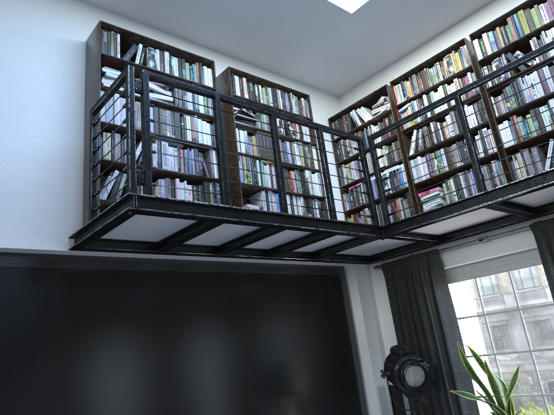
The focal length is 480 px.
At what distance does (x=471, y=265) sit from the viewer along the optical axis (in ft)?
14.8

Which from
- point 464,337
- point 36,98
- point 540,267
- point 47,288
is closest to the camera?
point 47,288

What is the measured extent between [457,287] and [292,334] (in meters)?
1.65

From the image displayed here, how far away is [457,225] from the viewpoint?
426cm

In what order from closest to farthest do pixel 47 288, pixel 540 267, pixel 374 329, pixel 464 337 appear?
pixel 47 288, pixel 540 267, pixel 464 337, pixel 374 329

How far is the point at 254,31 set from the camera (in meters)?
4.56

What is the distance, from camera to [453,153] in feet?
14.3

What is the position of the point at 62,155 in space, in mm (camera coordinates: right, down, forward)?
(-1525, -234, 3407)

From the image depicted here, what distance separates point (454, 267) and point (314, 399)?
181 cm

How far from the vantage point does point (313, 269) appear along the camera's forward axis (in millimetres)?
4819

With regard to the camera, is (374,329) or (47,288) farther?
(374,329)

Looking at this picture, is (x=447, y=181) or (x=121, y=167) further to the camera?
(x=447, y=181)

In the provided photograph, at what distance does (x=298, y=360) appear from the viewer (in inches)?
170

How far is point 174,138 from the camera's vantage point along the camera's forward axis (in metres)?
3.73

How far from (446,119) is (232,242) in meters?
2.30

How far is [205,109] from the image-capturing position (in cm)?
407

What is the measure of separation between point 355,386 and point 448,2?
378 cm

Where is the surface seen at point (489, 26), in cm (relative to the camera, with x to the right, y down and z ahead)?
(189, -144, 428)

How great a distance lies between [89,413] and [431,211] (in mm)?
2777

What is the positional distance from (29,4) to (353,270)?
3798mm

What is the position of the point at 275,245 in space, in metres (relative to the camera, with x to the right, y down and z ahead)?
(-0.02, 0.50, 4.16)

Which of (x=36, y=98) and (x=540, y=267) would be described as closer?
(x=36, y=98)

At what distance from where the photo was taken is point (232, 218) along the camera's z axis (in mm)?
2993
